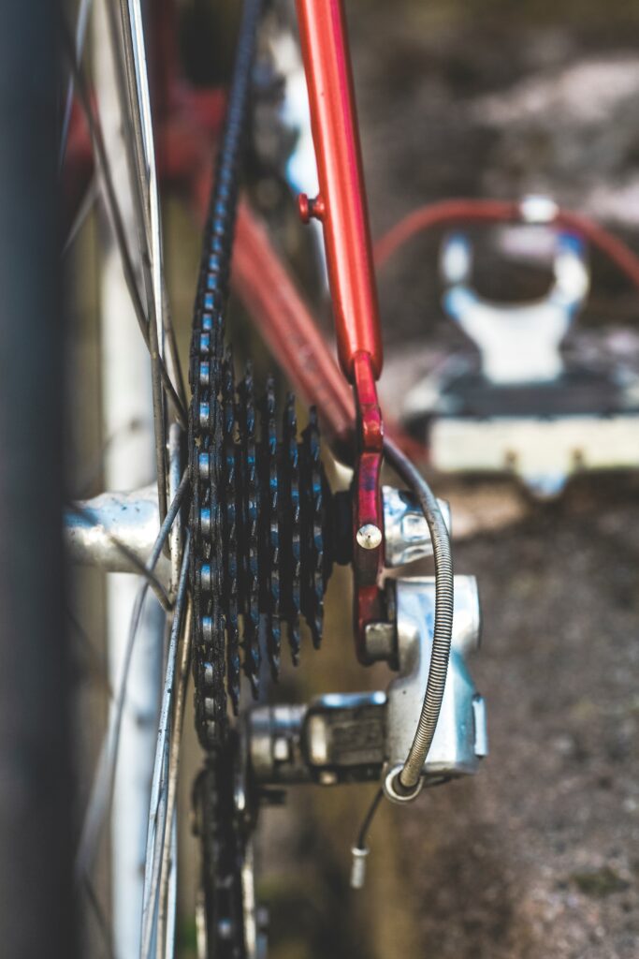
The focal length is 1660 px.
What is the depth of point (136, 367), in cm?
57.7
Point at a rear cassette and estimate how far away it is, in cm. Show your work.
Location: (251, 530)
Endpoints: (205, 316), (225, 737)
Size in pixels = sqrt((225 - 205)**2 + (737 - 316)**2) = 421 px
True size ~ 9.7 cm
Distance from the camera = focal length * true size / size in pixels = 1660 * 9.7 / 421 = 38.2 cm
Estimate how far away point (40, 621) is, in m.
0.278
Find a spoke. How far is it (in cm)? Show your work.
Location: (116, 713)
Endpoints: (79, 879), (185, 471)
Size in pixels = sqrt((185 - 79)**2 + (879 - 471)**2) = 422 px
True size ~ 11.4 cm
Distance from the camera = focal length * true size / size in pixels = 1660 * 11.4 / 422 = 44.8 cm
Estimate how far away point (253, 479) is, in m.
0.379
